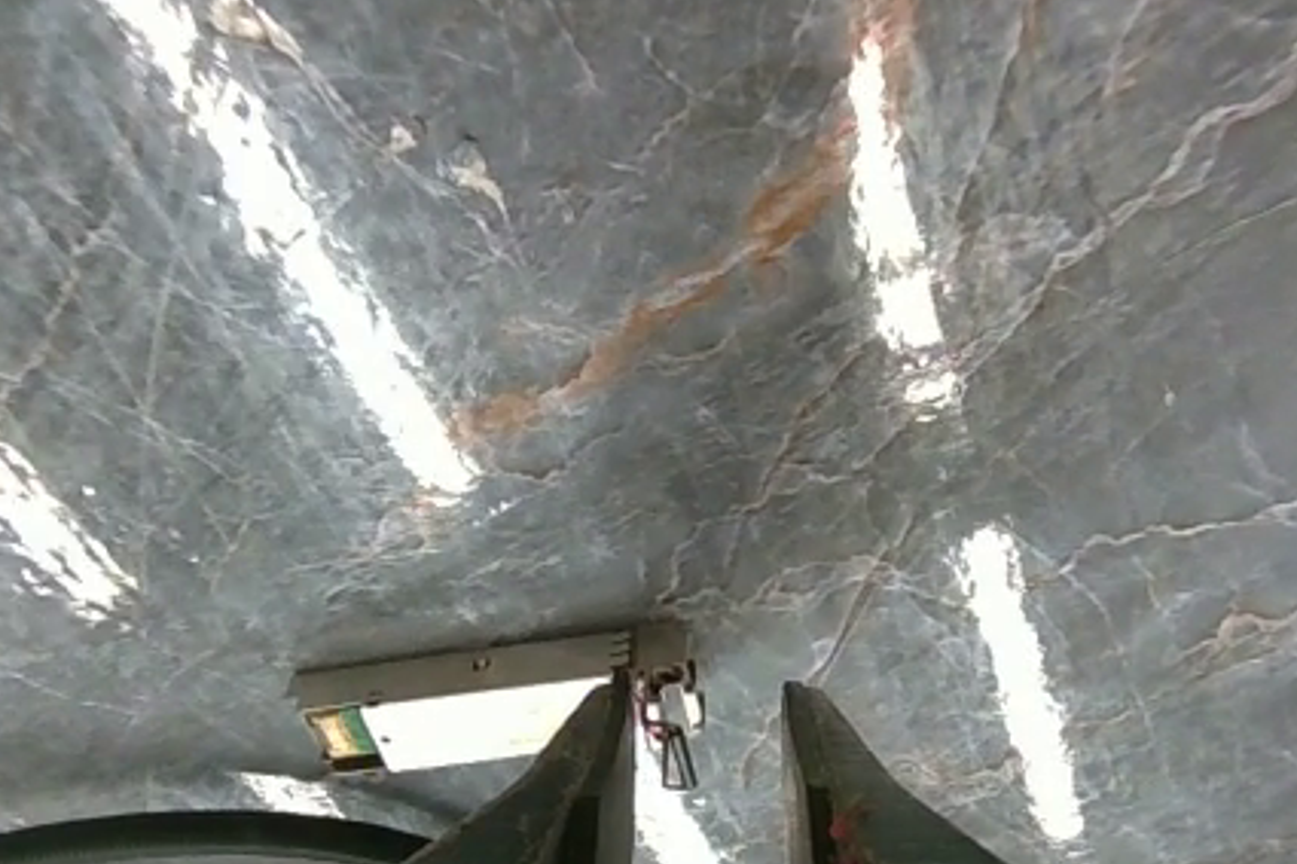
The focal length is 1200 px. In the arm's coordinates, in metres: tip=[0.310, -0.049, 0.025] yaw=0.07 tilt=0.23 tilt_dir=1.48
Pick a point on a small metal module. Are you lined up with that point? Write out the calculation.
Small metal module: at (471, 712)
Going straight down, the gripper lands at: (704, 631)
Offset right in the picture ~ -0.032 m
Offset up in the picture ~ -0.009 m
Picture right, in the arm's axes = (cos(yaw), sin(yaw)) = (cos(0.07), sin(0.07)) = (0.998, 0.070)
Picture up, in the arm's axes = (-sin(yaw), cos(yaw)) = (-0.070, 0.998)
Move = offset right * picture right + offset up * picture up = -0.032 * (0.998, 0.070) + (-0.009) * (-0.070, 0.998) = (-0.031, -0.011) m
New position = tip + move = (0.310, -0.049) + (-0.031, -0.011) = (0.279, -0.060) m
Distance to move = sqrt((-0.031)**2 + (-0.011)**2) = 0.033 m
Lined up (within 0.02 m)? 0.033 >= 0.02, so no
